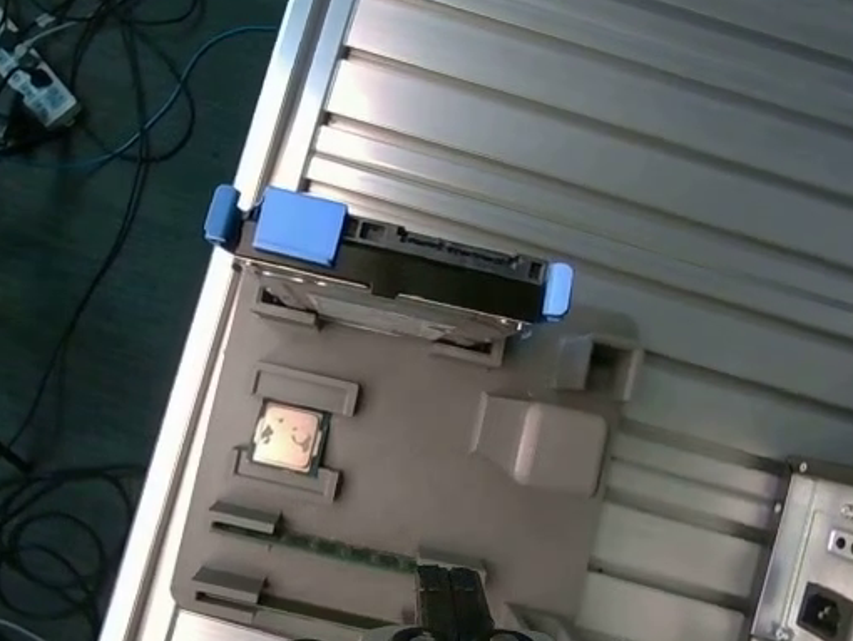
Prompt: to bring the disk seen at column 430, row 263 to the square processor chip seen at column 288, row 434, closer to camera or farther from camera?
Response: Farther

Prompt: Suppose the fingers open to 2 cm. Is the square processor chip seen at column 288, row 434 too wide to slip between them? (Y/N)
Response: Y

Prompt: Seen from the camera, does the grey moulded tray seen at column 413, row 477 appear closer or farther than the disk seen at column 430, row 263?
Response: Farther

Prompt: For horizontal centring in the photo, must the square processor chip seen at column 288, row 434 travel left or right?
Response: Right

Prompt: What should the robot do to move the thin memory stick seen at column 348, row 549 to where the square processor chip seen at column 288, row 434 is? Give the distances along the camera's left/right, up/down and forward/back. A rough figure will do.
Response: Left: 3 cm, up: 6 cm and back: 0 cm

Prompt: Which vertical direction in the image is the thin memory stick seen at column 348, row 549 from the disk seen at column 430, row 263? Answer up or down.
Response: Down

